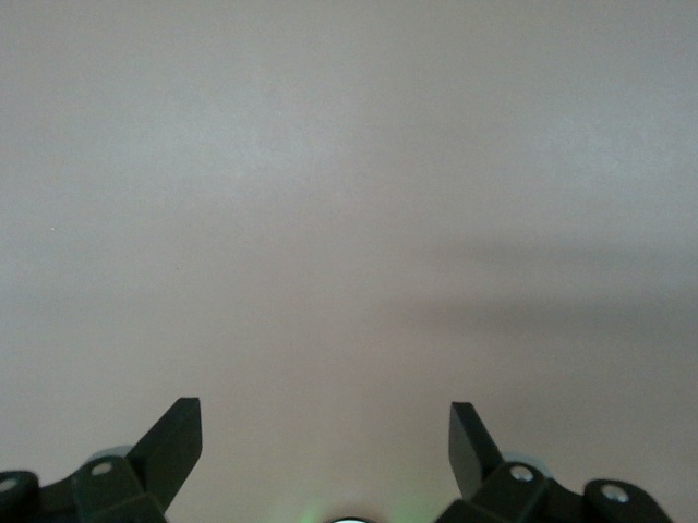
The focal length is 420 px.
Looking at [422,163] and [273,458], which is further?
[273,458]

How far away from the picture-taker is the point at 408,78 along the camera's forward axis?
568mm

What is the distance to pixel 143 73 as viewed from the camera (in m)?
0.586

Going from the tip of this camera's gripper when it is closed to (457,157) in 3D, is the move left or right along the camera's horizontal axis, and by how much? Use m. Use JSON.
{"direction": "right", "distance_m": 0.155}

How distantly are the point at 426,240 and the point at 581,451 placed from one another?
1.347 feet

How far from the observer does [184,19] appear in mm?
570

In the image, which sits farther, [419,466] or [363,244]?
[419,466]

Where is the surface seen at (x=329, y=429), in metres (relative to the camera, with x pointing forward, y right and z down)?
(0.666, -0.036, 0.259)

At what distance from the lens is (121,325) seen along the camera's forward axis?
0.655 m

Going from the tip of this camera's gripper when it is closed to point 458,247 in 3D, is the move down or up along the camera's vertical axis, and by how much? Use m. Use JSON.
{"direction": "up", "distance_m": 0.088}

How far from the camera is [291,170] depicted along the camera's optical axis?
23.56 inches

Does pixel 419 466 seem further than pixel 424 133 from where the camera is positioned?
Yes

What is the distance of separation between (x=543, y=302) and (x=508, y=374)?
0.120 metres

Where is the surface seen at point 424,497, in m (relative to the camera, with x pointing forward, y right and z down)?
(0.678, 0.117, 0.374)

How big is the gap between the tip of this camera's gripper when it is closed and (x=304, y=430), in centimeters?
54.6

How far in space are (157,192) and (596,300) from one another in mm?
656

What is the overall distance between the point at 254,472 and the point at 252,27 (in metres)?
0.672

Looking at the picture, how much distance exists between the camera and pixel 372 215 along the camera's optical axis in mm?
603

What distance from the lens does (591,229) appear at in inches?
23.20

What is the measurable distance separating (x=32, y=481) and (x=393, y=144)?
549mm

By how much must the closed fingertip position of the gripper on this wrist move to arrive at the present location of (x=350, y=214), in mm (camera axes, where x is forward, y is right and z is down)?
(440, 8, -137)

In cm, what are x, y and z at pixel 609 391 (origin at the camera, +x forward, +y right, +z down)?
(62.9, 38.5, 18.9)

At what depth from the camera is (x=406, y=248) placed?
60.9 centimetres

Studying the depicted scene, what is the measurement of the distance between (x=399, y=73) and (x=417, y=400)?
0.475 metres

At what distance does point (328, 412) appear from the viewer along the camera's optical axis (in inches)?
26.01
